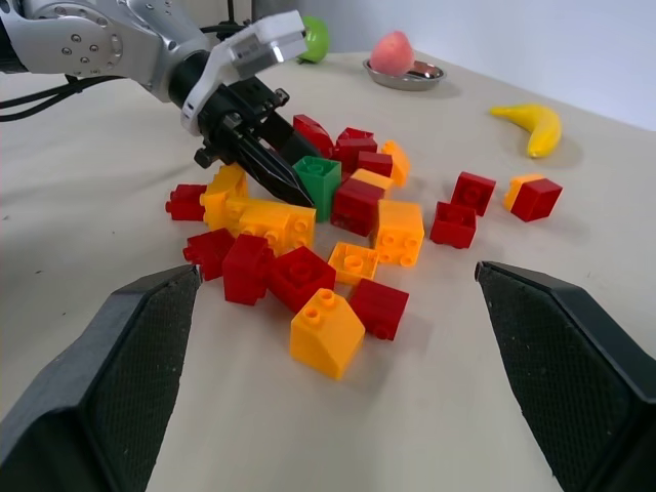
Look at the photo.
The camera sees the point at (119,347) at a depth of 63 millimeters.
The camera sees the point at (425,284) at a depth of 287 millimeters.
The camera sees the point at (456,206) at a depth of 328 millimeters.
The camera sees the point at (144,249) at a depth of 292 millimeters.
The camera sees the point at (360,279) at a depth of 269 millimeters.
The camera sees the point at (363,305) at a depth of 244 millimeters.
